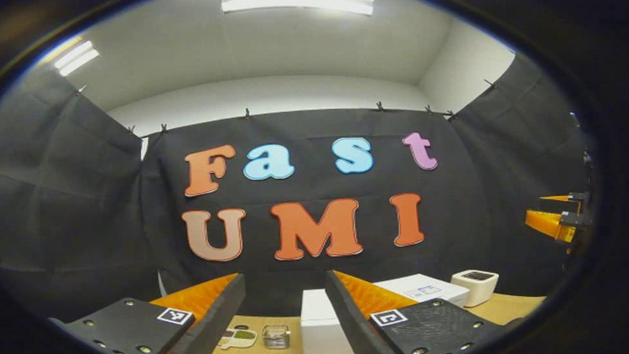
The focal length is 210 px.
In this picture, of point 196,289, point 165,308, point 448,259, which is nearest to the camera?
point 165,308

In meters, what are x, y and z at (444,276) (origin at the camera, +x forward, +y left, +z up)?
(0.628, -0.558, -0.431)

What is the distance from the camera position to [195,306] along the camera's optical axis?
0.07 m

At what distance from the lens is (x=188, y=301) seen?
69mm

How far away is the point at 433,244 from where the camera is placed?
2.255 feet

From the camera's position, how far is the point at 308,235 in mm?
680

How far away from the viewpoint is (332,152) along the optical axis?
2.656ft

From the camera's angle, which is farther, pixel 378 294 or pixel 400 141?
pixel 400 141

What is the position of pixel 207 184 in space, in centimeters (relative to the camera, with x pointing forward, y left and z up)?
(74.4, 42.4, -2.7)

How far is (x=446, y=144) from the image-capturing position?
859mm

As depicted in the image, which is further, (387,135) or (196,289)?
(387,135)

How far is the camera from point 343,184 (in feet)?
2.48

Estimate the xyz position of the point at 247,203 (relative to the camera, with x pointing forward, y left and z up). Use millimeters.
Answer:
(722, 244, -110)

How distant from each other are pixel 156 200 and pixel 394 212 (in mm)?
1000

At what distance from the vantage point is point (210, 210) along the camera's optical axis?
707 mm

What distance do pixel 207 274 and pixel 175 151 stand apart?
2.049 feet

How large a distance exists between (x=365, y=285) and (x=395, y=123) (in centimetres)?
92.8

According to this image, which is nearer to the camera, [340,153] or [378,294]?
[378,294]

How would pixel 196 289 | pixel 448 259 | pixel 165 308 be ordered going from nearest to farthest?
pixel 165 308, pixel 196 289, pixel 448 259

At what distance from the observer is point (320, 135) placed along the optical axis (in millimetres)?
837

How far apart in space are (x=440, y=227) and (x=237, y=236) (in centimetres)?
80.1

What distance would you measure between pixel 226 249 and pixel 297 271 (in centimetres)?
27.6

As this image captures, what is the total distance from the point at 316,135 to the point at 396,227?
0.51m
